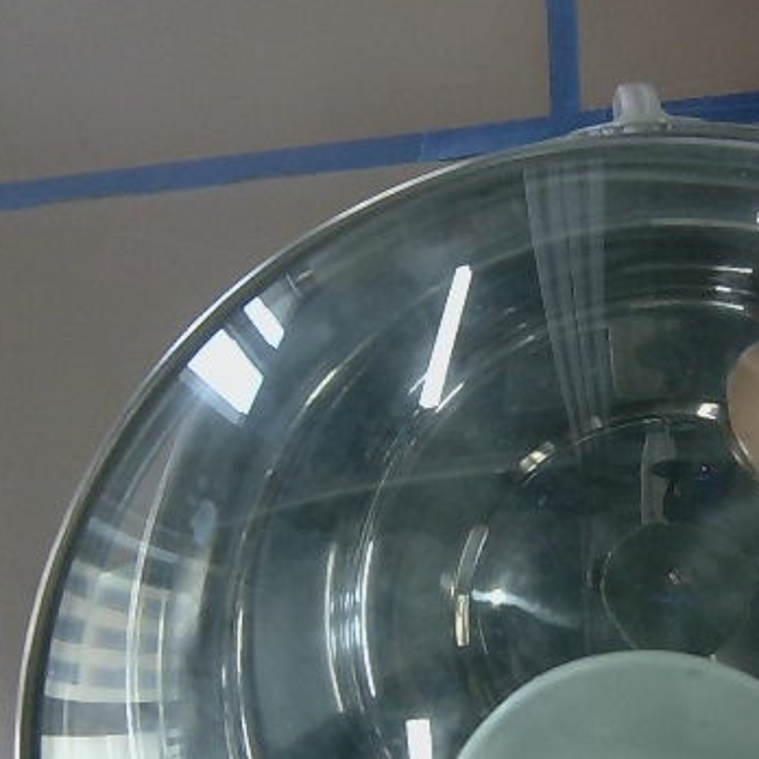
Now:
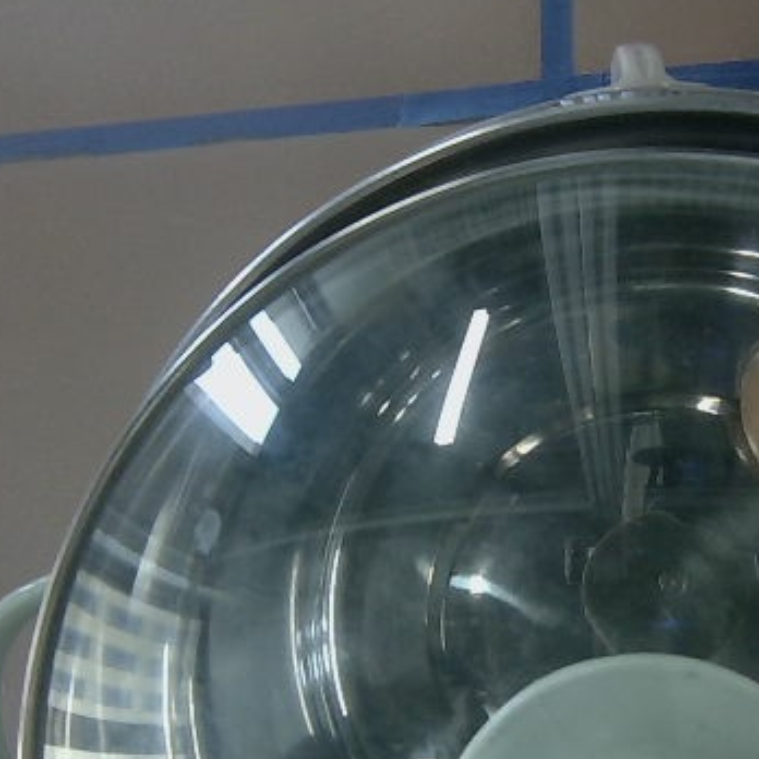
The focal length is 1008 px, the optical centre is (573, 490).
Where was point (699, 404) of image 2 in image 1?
[698, 411]
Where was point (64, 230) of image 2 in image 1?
[109, 263]
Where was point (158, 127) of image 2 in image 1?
[195, 166]
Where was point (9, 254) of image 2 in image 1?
[58, 286]
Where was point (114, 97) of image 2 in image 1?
[154, 139]
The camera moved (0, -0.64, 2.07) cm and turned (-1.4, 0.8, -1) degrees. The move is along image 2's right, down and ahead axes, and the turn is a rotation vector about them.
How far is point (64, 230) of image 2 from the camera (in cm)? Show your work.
Same point in image 1: (109, 263)
Lens distortion: small
With the camera's turn undone = (109, 263) rotated by (1.4, -0.8, 1) degrees = (93, 227)
Disparity in x = 93 - 64 = 29 px
Pixels from centre = 93 - 573 = -480 px
Depth = (focal length * move right - pixels from centre * move ahead) / disparity = (1008 * 0 - (-480) * 2.07) / 29 = (0 - (-993.6)) / 29 = 993.6 / 29 = 34.3 cm
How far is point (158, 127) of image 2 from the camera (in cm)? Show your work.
Same point in image 1: (195, 166)
Lens distortion: small
With the camera's turn undone = (195, 166) rotated by (1.4, -0.8, 1) degrees = (182, 130)
Disparity in x = 182 - 158 = 24 px
Pixels from centre = 182 - 573 = -391 px
Depth = (focal length * move right - pixels from centre * move ahead) / disparity = (1008 * 0 - (-391) * 2.07) / 24 = (0 - (-809.37)) / 24 = 809.37 / 24 = 33.7 cm
